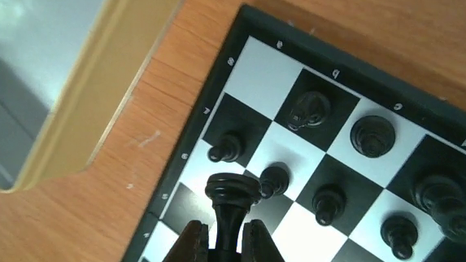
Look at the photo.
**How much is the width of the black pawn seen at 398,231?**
1.6cm, roughly.

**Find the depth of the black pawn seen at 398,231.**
Maybe 14.5cm.

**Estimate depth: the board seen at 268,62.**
Maybe 16.6cm.

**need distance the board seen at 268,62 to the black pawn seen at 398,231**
About 10.2cm apart.

